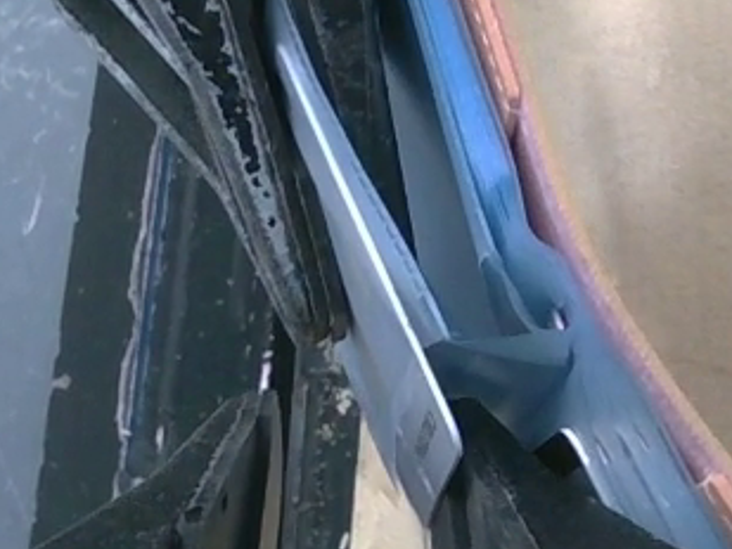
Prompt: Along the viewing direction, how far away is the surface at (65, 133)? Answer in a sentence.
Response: The camera is 40.6cm from the surface at (65, 133).

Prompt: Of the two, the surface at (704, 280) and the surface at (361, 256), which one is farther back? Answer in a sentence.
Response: The farther one is the surface at (704, 280).

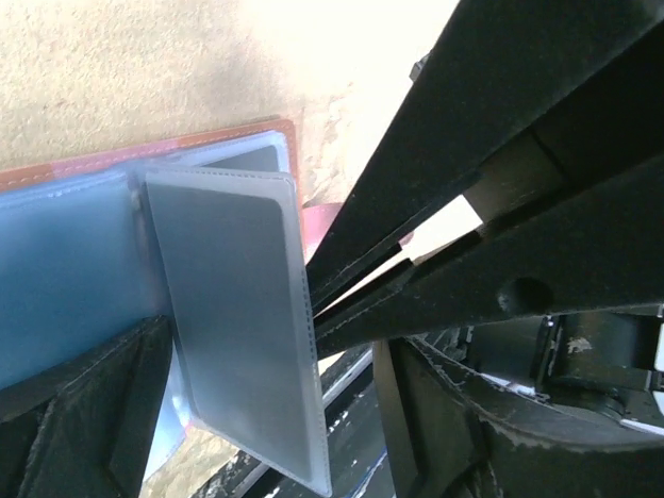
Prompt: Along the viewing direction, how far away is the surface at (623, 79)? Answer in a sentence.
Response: The camera is 7.4cm from the surface at (623, 79).

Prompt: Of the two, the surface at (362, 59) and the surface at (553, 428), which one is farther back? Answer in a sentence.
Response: The farther one is the surface at (362, 59).

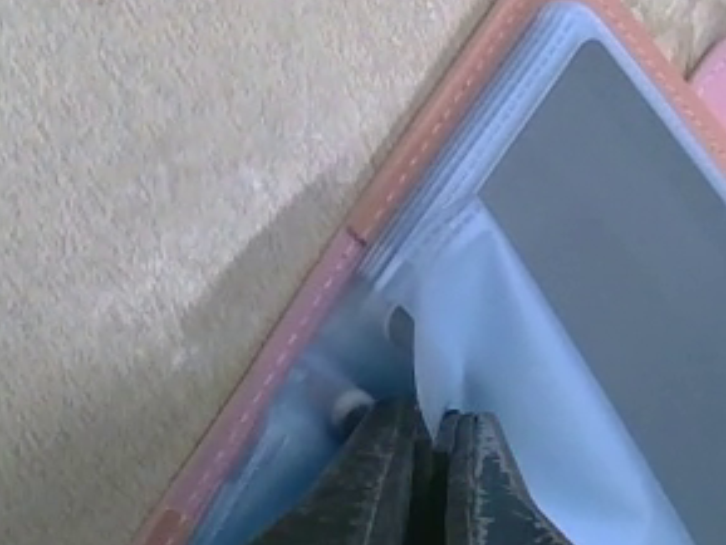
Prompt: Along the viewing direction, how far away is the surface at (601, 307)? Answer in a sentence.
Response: The camera is 17.1cm from the surface at (601, 307).

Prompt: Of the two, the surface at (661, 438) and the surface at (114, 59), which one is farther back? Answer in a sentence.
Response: The farther one is the surface at (661, 438).

